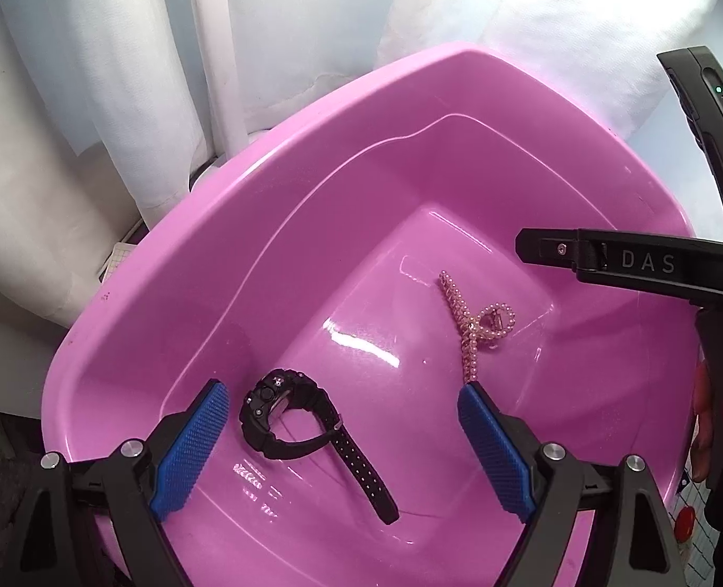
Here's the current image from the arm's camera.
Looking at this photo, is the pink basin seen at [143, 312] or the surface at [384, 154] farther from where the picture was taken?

My answer is the surface at [384, 154].

